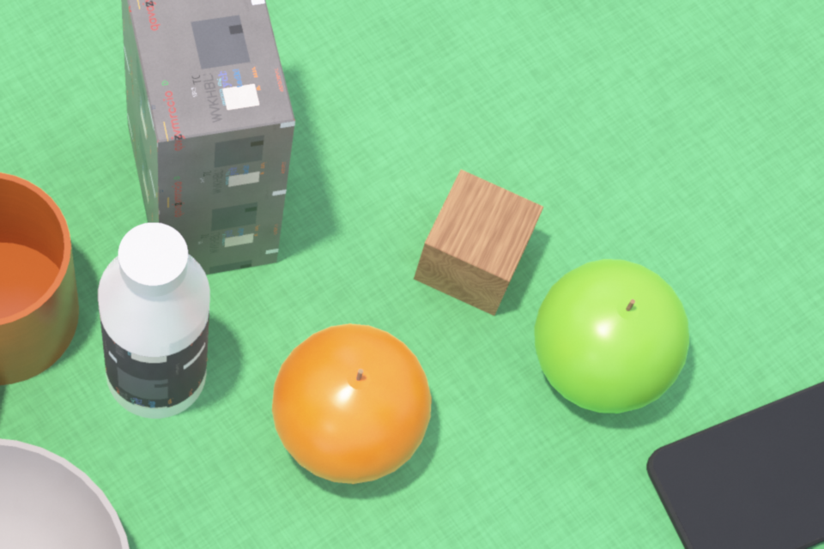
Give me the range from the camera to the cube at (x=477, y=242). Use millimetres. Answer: 906 mm
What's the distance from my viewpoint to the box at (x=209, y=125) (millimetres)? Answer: 788 mm
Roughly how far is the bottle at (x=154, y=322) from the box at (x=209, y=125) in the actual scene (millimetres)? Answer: 92 mm
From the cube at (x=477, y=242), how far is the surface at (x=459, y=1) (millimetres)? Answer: 181 mm
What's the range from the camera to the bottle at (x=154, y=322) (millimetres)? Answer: 794 mm
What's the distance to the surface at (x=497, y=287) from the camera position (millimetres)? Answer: 912 mm
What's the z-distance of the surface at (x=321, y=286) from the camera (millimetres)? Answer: 938 mm
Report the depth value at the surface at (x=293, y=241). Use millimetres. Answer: 946 mm
